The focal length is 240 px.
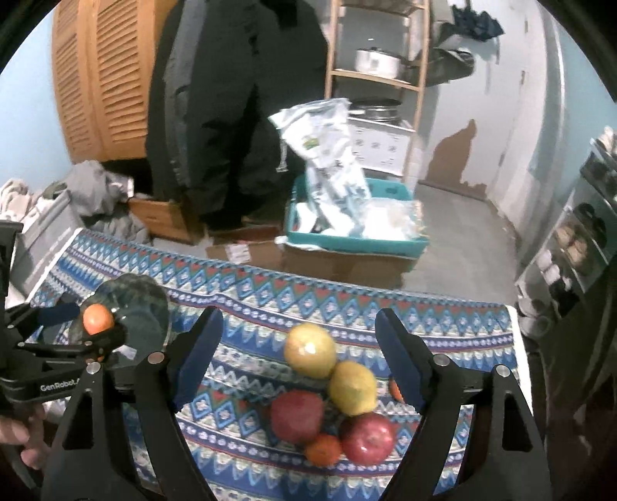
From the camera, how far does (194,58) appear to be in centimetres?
40.0

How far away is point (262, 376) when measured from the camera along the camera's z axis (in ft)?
0.993

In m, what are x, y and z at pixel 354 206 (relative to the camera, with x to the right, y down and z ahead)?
(0.142, -0.108, 0.586)

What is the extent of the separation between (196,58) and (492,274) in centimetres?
148.9

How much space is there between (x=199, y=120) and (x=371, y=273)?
58.3cm

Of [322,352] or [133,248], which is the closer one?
[322,352]

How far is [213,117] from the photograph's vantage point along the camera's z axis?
47.3 cm

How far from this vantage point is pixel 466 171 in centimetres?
135.0

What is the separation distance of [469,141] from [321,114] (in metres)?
1.358

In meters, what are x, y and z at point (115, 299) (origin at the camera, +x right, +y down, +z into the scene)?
(-0.363, 0.099, 0.363)

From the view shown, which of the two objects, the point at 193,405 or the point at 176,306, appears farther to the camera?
the point at 176,306

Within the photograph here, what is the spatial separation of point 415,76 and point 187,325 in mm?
931

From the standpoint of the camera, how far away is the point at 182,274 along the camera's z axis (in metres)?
0.419

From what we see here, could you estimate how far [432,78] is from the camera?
552 mm

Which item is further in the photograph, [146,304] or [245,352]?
[146,304]

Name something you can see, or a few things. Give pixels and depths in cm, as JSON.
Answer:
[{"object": "yellow-green apple", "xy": [310, 350], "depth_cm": 28.2}, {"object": "lemon", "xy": [353, 387], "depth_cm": 25.4}]

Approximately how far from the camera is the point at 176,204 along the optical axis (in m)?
0.828

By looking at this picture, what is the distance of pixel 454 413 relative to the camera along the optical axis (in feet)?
0.150
